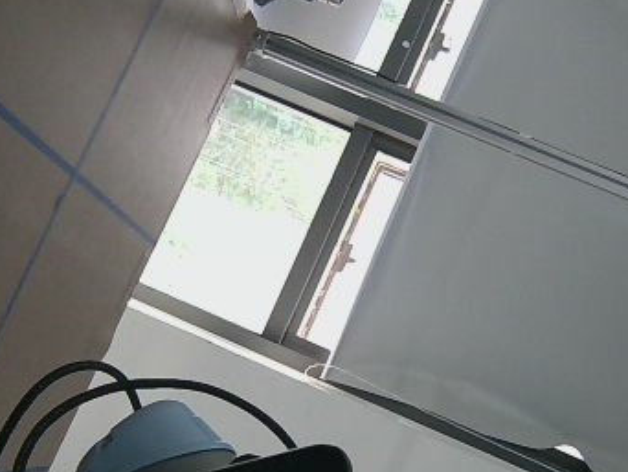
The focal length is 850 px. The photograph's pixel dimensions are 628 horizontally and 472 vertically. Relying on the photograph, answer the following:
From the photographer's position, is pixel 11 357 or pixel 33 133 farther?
pixel 11 357

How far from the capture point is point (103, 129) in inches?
41.75

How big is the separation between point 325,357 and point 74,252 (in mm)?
1732

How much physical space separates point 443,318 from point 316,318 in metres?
0.444

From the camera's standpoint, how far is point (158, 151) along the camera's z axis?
4.132 ft

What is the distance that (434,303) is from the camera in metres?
2.617

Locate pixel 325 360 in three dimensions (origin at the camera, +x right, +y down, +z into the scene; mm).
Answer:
(39, 407, 2758)

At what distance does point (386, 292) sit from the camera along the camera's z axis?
2634mm

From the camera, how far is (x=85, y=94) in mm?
981

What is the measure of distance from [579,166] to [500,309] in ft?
4.158

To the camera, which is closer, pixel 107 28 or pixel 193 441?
pixel 193 441

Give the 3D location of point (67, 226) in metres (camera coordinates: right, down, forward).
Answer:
(-0.303, -0.010, 1.063)

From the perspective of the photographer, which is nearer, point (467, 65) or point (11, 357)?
point (11, 357)

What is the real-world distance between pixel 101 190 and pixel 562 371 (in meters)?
1.821

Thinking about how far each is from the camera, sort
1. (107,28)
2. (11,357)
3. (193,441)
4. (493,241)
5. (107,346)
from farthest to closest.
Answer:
(493,241)
(107,346)
(11,357)
(107,28)
(193,441)

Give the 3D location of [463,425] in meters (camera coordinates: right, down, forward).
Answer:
(0.455, 0.574, 2.537)

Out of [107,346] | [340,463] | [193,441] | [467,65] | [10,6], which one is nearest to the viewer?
[340,463]

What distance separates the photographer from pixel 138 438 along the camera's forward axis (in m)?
0.489

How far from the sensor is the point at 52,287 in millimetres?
1090

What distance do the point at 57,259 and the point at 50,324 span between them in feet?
0.341

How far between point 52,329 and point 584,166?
0.859 metres

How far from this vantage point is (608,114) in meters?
2.767

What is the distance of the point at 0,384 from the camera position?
3.470 feet
